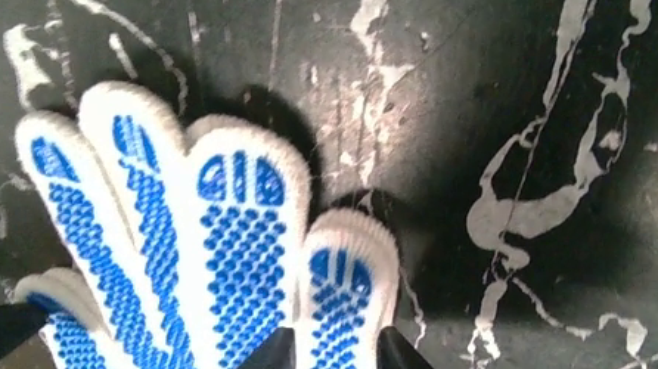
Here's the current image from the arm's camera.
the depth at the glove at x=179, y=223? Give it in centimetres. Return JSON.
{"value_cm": 14.4}

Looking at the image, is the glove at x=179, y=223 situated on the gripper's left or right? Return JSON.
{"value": "left"}

